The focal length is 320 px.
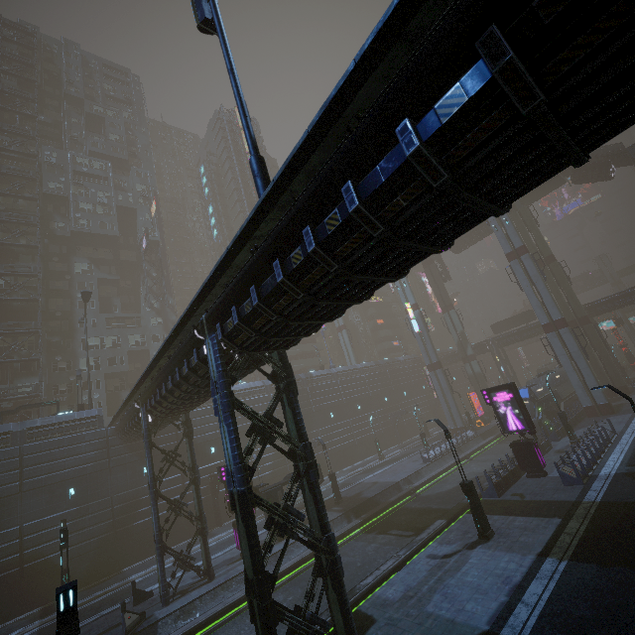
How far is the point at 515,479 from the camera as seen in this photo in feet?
69.0

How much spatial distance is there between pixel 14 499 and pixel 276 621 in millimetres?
28783

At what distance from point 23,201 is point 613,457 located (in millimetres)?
70791

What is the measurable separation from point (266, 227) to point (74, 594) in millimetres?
9026

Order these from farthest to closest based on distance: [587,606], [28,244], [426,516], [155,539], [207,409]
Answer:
1. [28,244]
2. [207,409]
3. [426,516]
4. [155,539]
5. [587,606]

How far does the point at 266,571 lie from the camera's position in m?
9.22

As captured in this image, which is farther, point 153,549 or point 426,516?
point 153,549

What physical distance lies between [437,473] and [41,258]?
56.2 m

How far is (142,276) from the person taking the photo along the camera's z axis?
172 feet

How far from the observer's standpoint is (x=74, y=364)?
42.5 metres

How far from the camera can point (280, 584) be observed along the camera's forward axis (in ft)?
60.8

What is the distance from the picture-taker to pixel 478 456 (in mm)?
34188

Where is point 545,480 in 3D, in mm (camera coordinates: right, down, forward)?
(14220, 10193, 19828)

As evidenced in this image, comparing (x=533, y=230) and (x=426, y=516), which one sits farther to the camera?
(x=533, y=230)

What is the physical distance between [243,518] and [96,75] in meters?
87.0

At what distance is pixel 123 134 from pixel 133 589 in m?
69.7

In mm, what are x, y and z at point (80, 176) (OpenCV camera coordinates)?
(-38151, -22794, 51188)

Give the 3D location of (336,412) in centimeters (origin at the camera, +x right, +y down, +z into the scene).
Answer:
(286, 1403, 4700)

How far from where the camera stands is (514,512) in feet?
55.3

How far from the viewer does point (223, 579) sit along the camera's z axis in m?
19.0

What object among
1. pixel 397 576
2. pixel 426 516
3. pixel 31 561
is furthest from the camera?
pixel 31 561

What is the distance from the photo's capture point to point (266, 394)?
41.8 meters

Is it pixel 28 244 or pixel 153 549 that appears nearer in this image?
pixel 153 549
